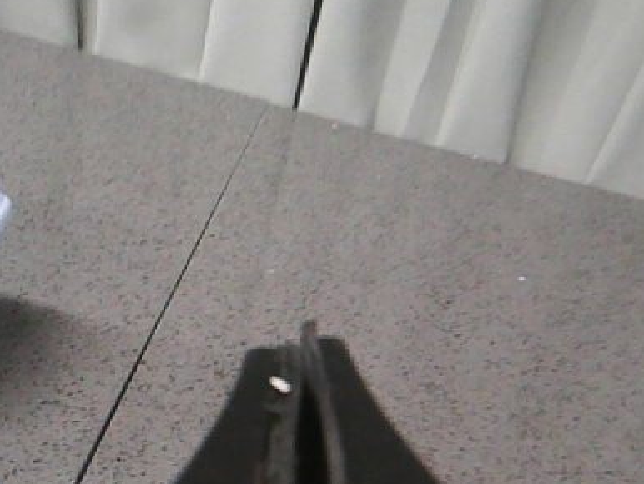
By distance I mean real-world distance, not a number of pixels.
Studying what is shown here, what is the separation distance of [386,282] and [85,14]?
0.378m

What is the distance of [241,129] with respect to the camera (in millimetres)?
668

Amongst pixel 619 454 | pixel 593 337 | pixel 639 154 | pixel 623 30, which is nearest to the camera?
pixel 619 454

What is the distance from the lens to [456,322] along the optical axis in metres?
0.524

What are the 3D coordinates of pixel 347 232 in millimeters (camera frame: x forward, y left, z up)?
(578, -18, 7)

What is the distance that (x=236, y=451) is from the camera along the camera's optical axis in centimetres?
8.5

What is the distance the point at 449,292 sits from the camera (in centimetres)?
54.8

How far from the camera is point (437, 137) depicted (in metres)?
0.721

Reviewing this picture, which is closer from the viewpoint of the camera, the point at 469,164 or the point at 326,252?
the point at 326,252

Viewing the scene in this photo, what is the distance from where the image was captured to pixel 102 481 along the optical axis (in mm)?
374

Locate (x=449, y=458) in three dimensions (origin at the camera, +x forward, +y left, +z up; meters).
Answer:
(0.433, -0.065, -0.109)

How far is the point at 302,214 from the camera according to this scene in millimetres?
585

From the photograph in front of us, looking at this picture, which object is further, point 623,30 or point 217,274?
point 623,30

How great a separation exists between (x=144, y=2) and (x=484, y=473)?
473 millimetres

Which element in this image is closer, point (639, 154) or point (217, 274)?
point (217, 274)

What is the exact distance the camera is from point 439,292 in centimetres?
54.5

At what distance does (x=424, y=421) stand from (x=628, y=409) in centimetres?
13.0

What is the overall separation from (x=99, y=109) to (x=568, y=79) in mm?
384

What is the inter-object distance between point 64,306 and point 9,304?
1.14 inches

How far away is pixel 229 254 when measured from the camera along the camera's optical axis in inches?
20.79

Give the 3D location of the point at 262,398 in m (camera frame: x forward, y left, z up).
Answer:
(0.096, 0.007, -0.018)

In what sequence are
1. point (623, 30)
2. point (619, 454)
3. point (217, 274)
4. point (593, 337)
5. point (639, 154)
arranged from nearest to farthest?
point (619, 454)
point (217, 274)
point (593, 337)
point (623, 30)
point (639, 154)

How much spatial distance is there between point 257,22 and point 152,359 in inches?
13.50
